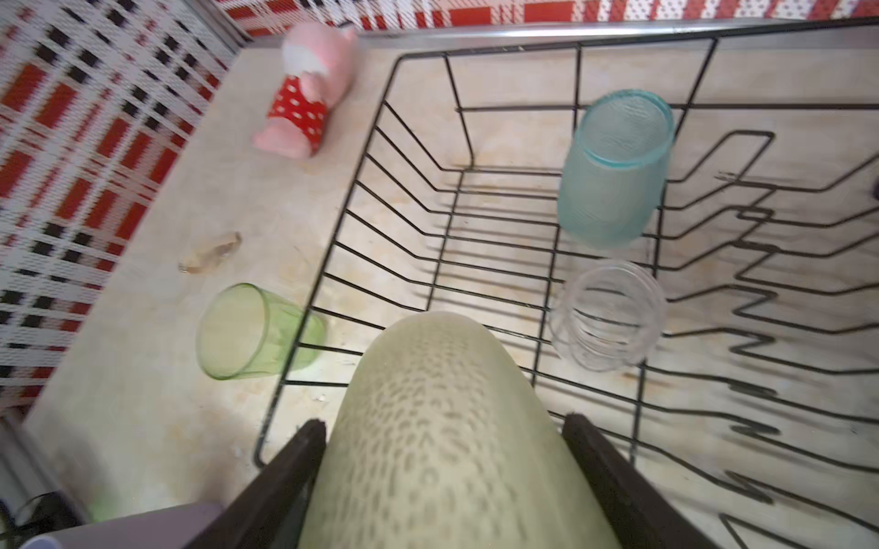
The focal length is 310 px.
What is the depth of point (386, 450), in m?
0.06
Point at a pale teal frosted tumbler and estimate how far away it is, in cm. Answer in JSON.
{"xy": [615, 172], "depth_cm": 18.8}
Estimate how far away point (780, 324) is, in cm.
23.3
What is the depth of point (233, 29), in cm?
63.5
